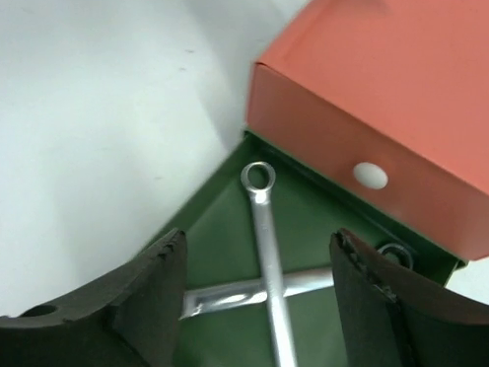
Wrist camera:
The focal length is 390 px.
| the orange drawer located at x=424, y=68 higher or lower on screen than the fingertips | Higher |
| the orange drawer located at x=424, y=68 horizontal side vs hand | Right |
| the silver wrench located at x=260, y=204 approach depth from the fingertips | 11.7 centimeters |
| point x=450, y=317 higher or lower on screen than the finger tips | Lower |
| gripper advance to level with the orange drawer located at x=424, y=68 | 12.7 centimeters |
